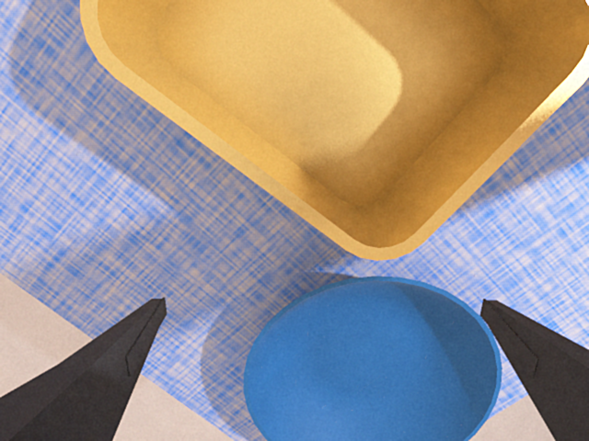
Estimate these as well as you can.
**Question:** distance camera the bowl at pixel (373, 366)
Answer in metres. Return JSON.
**Answer:** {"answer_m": 0.269}

**Question:** distance camera the bin at pixel (352, 96)
Answer in metres. Return JSON.
**Answer:** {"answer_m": 0.206}

**Question:** distance camera the surface at (17, 39)
Answer in metres. Return JSON.
**Answer:** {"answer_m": 0.202}

**Question:** distance camera the surface at (172, 145)
Answer in metres. Return JSON.
**Answer:** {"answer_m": 0.221}

**Question:** distance camera the surface at (268, 5)
Answer in metres. Return JSON.
**Answer:** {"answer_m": 0.192}

**Question:** distance camera the surface at (300, 123)
Answer in metres. Return JSON.
**Answer:** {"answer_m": 0.212}

**Question:** in the picture how much farther away the surface at (3, 293) is than the surface at (363, 111)
Answer in metres. Return JSON.
**Answer:** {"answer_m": 0.858}

**Question:** So how far away from us is the surface at (209, 121) in this picture, in metres? Return JSON.
**Answer:** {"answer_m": 0.163}

